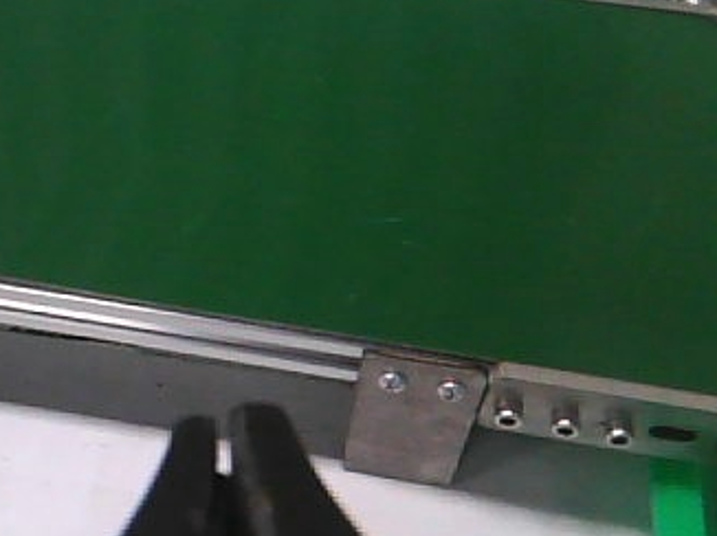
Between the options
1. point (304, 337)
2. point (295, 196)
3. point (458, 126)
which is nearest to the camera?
point (304, 337)

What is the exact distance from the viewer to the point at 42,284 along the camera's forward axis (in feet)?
0.956

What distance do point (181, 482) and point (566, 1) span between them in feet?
1.039

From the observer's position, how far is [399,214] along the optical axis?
1.047ft

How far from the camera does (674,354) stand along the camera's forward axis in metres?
0.301

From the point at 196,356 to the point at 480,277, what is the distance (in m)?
0.082

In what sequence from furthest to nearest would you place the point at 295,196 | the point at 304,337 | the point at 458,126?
the point at 458,126, the point at 295,196, the point at 304,337

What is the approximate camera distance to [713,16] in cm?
38.2

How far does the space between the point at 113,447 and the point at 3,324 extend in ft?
0.209

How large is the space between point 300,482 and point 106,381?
25.7cm

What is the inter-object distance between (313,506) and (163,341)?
0.694ft

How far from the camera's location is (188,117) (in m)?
0.332

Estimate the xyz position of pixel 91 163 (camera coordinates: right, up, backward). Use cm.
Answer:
(-8.0, 3.1, -31.7)

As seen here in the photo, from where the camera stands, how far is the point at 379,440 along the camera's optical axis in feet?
1.074

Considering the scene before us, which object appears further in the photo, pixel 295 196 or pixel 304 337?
pixel 295 196

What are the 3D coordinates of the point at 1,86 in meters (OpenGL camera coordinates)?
(-0.113, 0.057, -0.330)

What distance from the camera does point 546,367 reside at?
0.964 feet

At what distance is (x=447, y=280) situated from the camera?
1.009 feet

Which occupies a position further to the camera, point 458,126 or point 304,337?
point 458,126

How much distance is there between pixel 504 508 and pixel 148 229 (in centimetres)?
14.0

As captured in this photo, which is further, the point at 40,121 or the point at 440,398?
the point at 40,121

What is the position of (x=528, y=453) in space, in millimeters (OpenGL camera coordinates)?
(53, -58, -358)

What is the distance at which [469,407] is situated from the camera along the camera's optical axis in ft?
0.997
